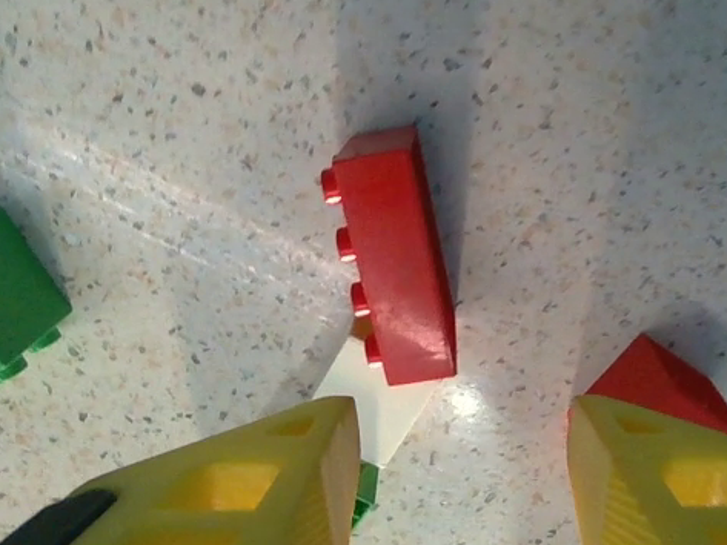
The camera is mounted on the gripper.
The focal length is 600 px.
Please estimate the fingertips' distance from the green lego near <13, 304>.
The gap is 14.7 cm.
Fingertips to the red lego near <378, 180>, what's the distance?
7.0 cm.
